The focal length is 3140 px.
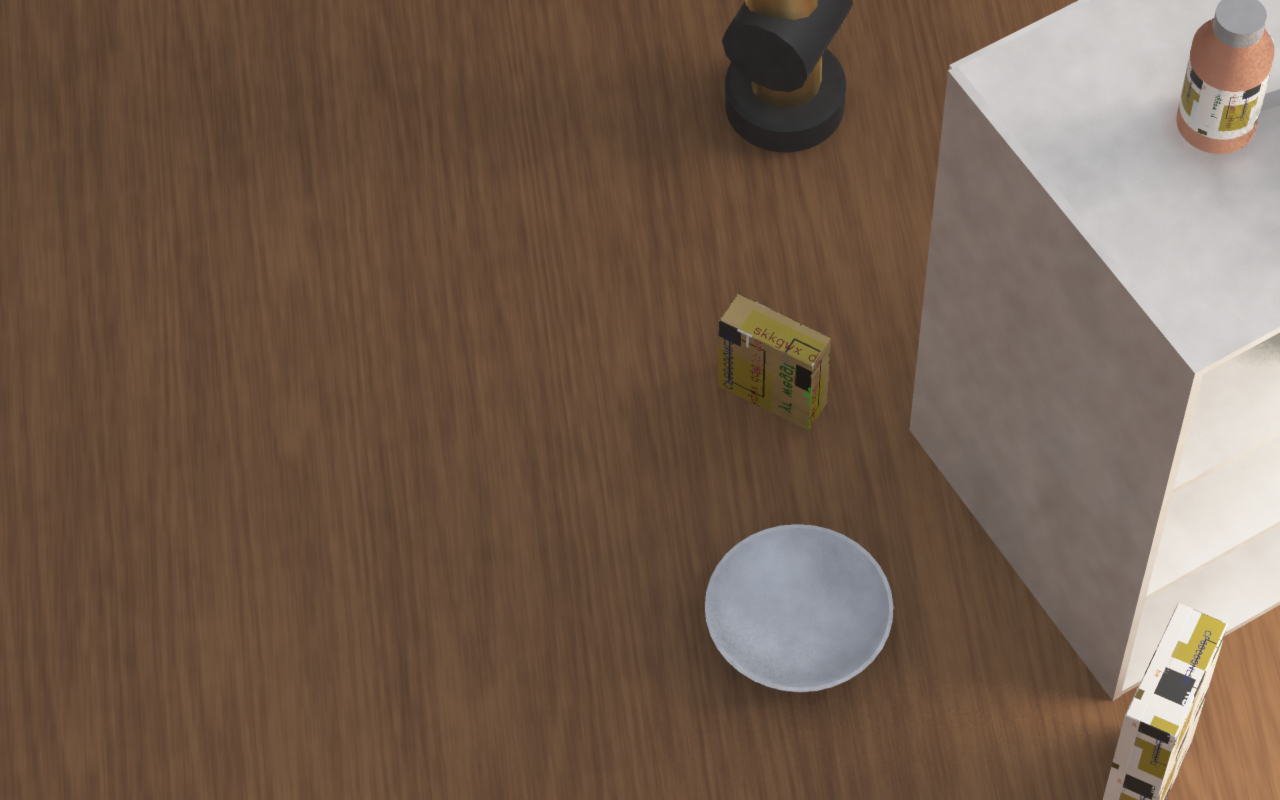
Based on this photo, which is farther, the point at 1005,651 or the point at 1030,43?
the point at 1005,651

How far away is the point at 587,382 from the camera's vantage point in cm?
237.0

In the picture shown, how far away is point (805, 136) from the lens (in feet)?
8.064

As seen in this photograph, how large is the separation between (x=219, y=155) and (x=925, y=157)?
0.557 m

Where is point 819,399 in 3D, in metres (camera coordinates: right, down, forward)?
(0.133, 0.000, 2.330)

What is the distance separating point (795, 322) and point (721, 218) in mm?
188

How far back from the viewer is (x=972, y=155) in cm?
199.6

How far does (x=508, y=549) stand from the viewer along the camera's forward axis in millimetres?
2296

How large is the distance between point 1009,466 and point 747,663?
0.232 meters

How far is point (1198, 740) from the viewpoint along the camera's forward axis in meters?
2.207

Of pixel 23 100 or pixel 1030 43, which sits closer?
pixel 1030 43

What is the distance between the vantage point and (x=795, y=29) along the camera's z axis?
236.6 centimetres

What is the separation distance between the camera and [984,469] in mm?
2239

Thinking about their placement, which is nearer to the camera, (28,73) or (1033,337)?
(1033,337)

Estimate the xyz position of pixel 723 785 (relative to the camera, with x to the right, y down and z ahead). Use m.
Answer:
(0.058, 0.269, 2.196)

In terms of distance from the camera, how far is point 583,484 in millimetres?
2324

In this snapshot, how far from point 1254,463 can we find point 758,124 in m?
0.516
